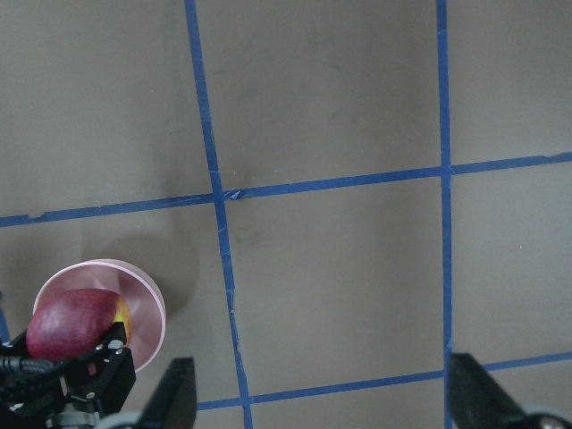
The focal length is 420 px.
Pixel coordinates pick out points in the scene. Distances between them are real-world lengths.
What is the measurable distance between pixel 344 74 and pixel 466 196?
0.590 ft

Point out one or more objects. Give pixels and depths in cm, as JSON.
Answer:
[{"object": "bowl", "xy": [147, 299], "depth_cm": 42.0}]

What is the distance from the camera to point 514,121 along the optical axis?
0.42 m

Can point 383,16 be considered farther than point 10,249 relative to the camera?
No

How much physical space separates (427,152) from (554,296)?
0.752ft

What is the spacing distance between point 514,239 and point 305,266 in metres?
0.23

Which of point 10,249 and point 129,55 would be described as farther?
point 10,249

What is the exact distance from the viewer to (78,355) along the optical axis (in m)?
0.32

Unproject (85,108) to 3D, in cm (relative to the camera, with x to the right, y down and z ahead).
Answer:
(-19.2, -10.2, 39.4)

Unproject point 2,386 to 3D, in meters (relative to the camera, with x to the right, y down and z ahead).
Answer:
(-0.177, 0.106, 0.256)

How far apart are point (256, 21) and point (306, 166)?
14.4 centimetres

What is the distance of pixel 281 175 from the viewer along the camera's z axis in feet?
1.38

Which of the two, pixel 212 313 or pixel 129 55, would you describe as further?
pixel 212 313

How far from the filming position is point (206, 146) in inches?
16.10

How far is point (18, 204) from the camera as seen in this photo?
410 millimetres

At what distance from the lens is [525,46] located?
1.333ft

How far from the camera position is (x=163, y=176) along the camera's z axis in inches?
16.25

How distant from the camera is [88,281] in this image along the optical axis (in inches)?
15.70
